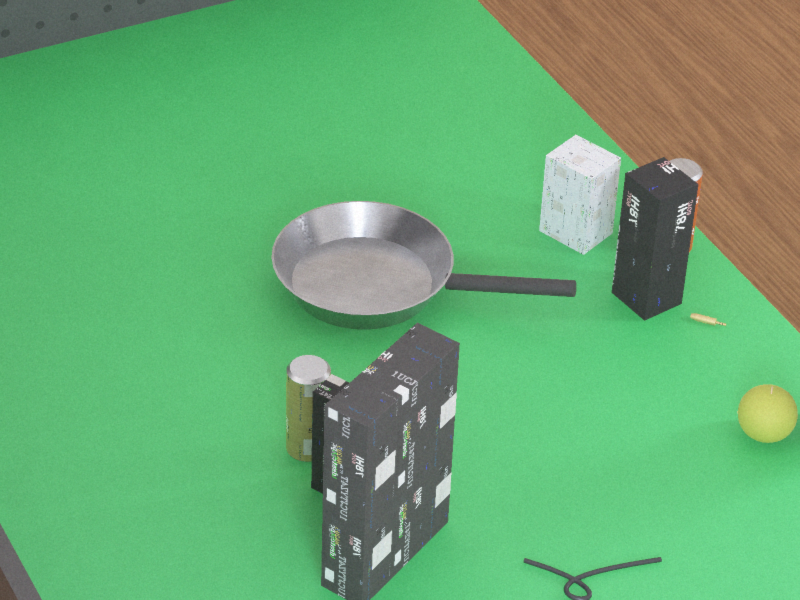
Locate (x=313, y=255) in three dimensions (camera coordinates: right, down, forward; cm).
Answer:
(-11.6, -6.0, 328.7)

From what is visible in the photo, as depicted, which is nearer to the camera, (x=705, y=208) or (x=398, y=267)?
(x=398, y=267)

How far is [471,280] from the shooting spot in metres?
3.188

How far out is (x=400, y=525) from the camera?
2.798 m

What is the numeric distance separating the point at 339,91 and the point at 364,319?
55.5cm

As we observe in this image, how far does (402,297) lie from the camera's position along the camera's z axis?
10.583ft

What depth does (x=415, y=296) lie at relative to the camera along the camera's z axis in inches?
127.10

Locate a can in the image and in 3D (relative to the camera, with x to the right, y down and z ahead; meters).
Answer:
(301, 403), at (-0.117, 0.123, 2.919)

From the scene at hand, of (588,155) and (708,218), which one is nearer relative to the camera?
(588,155)

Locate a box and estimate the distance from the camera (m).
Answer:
(654, 238), 3.124 m

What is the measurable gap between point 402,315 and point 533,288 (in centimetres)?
17.3

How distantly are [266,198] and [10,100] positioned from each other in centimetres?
43.7

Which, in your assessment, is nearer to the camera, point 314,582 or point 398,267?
point 314,582

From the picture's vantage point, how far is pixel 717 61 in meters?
4.967

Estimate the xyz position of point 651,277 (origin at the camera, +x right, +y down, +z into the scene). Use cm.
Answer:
(32.5, -2.9, 316.6)

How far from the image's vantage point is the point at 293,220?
327.8 centimetres

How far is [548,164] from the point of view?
3.274 meters

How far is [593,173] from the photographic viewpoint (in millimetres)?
3240

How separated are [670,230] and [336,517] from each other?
2.176 ft
